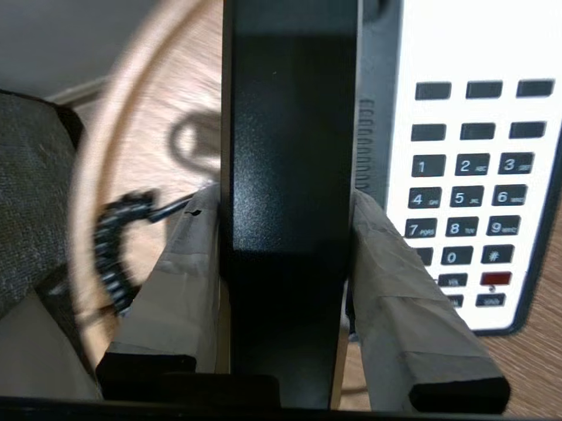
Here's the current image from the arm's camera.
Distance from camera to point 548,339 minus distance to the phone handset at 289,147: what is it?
It's 177 millimetres deeper.

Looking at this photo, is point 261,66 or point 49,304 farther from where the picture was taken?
Probably point 49,304.

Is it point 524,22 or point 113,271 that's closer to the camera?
Going with point 524,22.

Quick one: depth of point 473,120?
Point 473,120 sits about 186 millimetres away.

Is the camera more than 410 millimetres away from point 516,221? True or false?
False.

